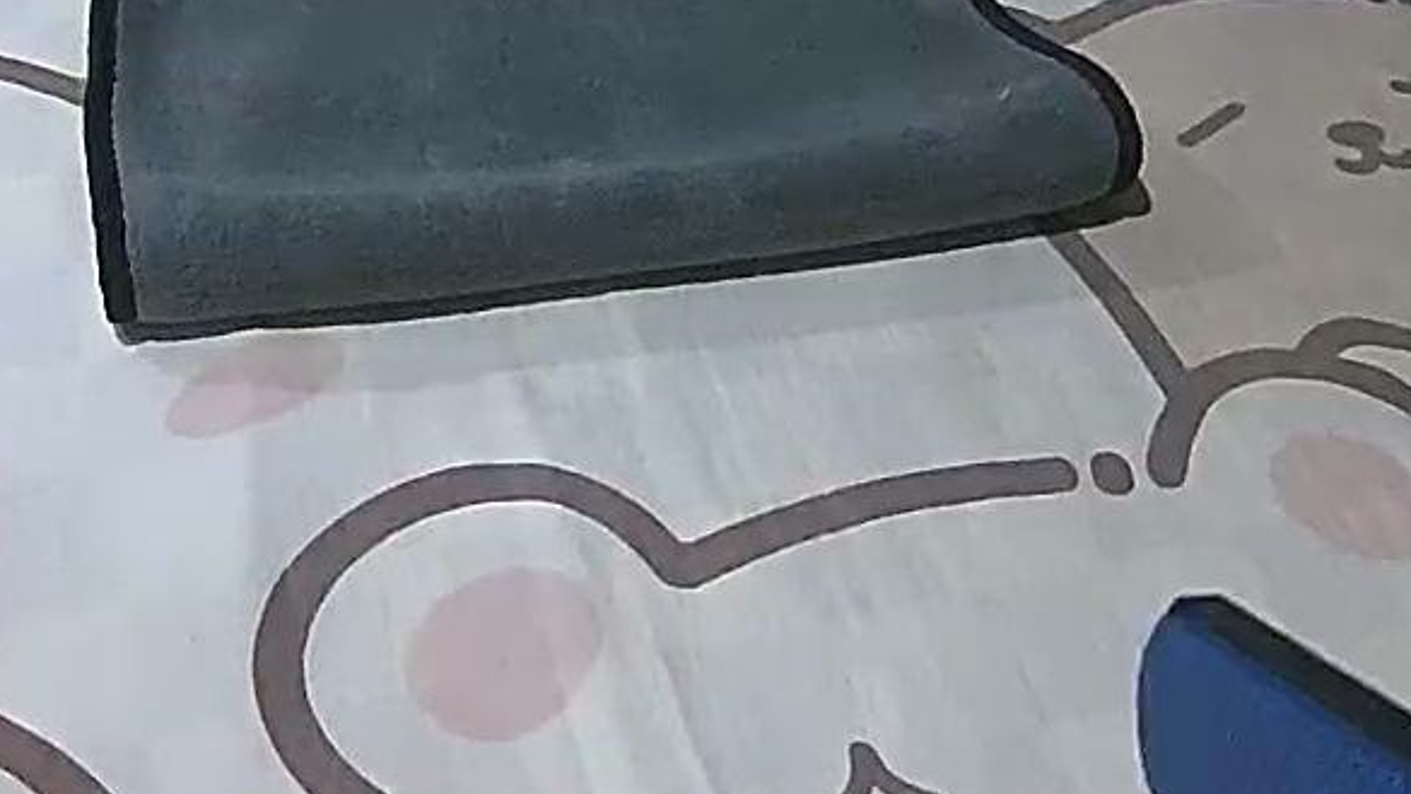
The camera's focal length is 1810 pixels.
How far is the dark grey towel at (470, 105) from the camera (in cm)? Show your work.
Real span ≈ 30.0 cm
Edges: (86, 139), (1073, 52)
Span in the image = √((1073 - 86)² + (139 - 52)²) = 991 px
Depth = focal length × real span / span in the image = 1810 × 30.0 / 991 = 54.8 cm
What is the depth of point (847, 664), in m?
0.397
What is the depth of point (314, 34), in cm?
55.9
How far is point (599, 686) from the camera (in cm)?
39.0
